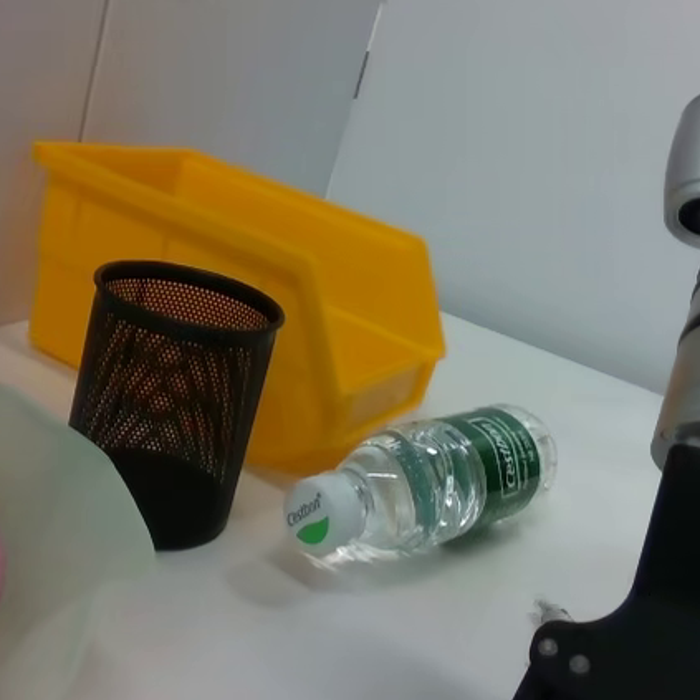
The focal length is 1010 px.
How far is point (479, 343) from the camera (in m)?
0.882
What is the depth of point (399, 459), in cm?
46.6
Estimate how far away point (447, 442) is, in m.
0.485
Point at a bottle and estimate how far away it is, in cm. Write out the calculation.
Location: (426, 480)
Opposite edges: (397, 425), (442, 544)
Apparent span = √((442 - 397)² + (544 - 425)²) = 127 px
True span ≈ 6.0 cm
Depth = focal length · true span / apparent span = 1010 · 6.0 / 127 = 47.7 cm
